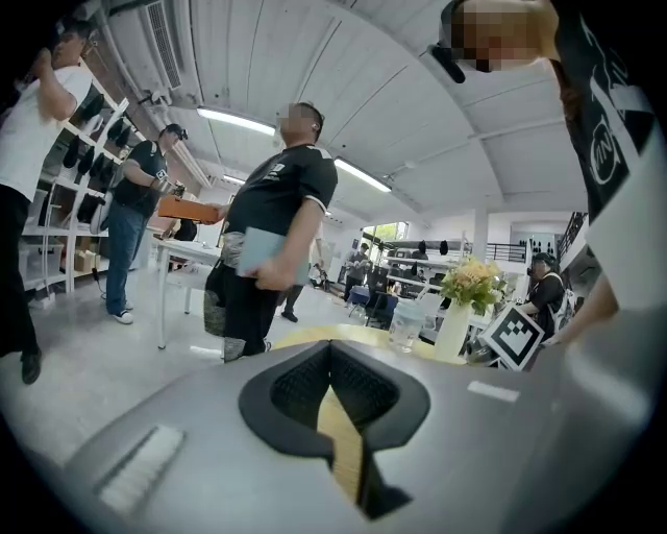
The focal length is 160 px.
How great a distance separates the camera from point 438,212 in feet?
11.08

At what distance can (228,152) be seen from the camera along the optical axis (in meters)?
3.06

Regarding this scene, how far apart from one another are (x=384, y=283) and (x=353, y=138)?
2.50 meters

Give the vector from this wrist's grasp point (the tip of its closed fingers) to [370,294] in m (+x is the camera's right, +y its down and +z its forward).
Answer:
(0.629, 0.430, 2.328)

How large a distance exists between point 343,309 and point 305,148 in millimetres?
3558

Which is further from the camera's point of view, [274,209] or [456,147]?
[456,147]

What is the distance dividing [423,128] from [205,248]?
2.88 metres

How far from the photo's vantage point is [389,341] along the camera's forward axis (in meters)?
0.44

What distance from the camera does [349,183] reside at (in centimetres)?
361.1

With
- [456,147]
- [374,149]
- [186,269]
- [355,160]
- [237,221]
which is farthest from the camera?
[355,160]

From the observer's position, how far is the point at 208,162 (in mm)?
3150

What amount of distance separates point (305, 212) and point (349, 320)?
2.88 metres

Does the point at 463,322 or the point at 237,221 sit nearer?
the point at 463,322

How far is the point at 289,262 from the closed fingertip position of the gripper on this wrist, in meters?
0.37

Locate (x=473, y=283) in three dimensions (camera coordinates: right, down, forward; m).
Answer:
(0.331, 0.044, 0.289)

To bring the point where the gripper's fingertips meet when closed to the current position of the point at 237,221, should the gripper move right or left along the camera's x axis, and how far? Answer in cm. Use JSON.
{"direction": "left", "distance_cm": 36.6}

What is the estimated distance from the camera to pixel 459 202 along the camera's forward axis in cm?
281.6

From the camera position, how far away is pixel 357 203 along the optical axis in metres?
4.69

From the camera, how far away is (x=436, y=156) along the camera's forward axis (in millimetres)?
1930

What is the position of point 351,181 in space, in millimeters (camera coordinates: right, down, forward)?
(512, -2000, 3535)

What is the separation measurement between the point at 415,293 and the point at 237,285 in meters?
4.42

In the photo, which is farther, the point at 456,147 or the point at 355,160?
the point at 355,160

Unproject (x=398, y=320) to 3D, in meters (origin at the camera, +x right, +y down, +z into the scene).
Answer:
(0.200, 0.166, 0.426)

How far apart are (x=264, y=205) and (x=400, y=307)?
1.905 ft

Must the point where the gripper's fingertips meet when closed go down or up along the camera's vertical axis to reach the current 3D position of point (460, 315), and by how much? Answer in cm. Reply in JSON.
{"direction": "down", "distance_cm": 8.1}

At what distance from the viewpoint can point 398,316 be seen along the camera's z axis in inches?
16.92

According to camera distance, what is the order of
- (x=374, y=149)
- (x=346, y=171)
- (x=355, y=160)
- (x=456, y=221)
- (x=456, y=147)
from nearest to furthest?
(x=456, y=147), (x=374, y=149), (x=355, y=160), (x=346, y=171), (x=456, y=221)
